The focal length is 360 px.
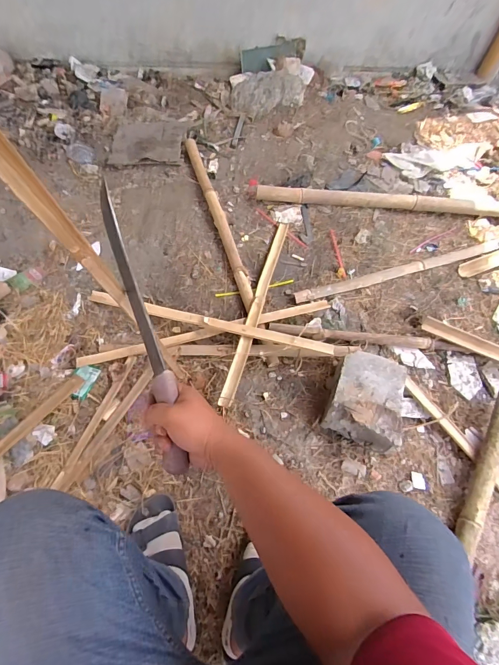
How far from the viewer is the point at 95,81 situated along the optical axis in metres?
1.55

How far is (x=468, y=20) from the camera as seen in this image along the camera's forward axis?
155.7cm

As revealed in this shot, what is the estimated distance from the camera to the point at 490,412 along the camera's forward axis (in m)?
0.90

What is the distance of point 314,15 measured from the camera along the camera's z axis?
5.014ft

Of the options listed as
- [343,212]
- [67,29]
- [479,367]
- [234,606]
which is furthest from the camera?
[67,29]

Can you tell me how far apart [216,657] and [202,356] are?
616mm

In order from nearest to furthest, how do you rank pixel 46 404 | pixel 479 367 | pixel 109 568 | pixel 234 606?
1. pixel 109 568
2. pixel 234 606
3. pixel 46 404
4. pixel 479 367

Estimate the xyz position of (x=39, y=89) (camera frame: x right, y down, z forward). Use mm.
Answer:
(-874, -1004, 1494)

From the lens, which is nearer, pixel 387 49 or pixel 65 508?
pixel 65 508

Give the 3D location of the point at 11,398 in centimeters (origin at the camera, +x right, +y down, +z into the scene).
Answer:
(-57.0, 16.0, 83.6)

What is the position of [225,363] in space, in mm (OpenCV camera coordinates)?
(-65, 82, 947)

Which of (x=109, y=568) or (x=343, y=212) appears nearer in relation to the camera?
(x=109, y=568)

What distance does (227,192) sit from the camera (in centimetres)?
127.3

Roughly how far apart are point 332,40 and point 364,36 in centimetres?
13.2

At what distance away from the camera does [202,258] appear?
3.646 ft

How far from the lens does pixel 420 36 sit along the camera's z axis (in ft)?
5.29

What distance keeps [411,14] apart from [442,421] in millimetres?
1660

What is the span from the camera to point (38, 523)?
1.219 feet

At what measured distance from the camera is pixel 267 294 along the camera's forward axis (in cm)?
105.2

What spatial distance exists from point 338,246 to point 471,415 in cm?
59.8

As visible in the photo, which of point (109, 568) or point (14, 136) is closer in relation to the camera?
point (109, 568)

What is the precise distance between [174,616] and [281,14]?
1.97m

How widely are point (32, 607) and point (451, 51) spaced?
224.4 centimetres
